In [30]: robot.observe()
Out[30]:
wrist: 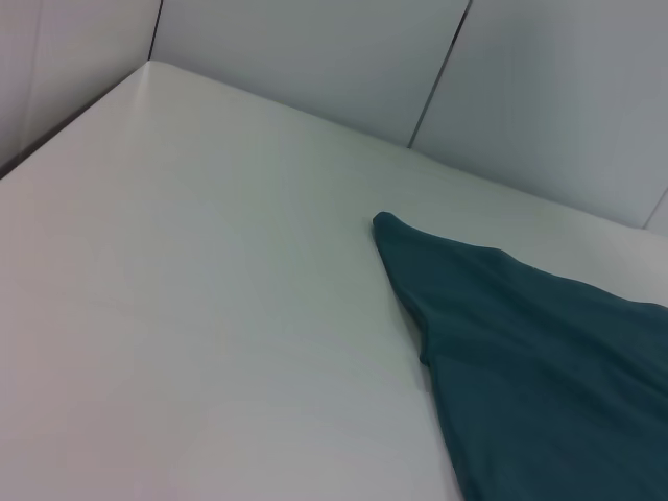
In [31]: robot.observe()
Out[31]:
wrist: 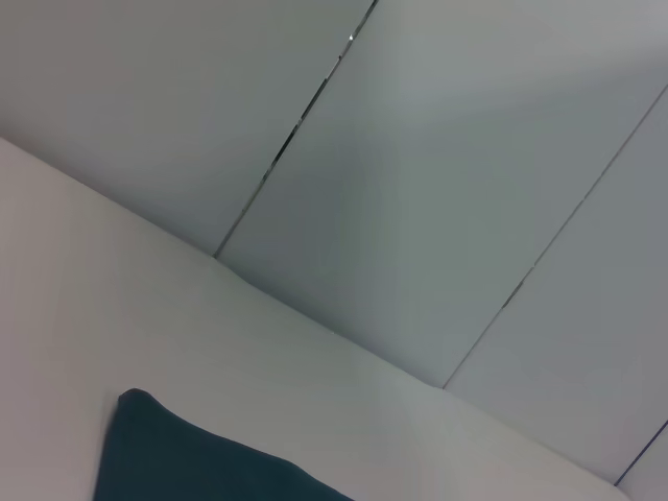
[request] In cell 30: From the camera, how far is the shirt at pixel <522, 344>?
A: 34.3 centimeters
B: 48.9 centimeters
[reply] B: 48.9 centimeters
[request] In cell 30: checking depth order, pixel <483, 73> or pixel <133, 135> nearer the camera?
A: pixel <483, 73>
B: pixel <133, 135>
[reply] B: pixel <133, 135>
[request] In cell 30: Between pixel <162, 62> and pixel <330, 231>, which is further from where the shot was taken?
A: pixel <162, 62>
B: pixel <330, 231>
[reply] A: pixel <162, 62>
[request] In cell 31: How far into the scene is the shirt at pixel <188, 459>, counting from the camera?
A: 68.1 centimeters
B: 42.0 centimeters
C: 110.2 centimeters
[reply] B: 42.0 centimeters
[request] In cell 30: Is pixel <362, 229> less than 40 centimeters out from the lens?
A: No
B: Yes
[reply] A: No
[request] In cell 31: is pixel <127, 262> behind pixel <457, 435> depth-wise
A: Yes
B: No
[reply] B: No
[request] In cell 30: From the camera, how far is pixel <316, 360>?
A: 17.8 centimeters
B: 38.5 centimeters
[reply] B: 38.5 centimeters
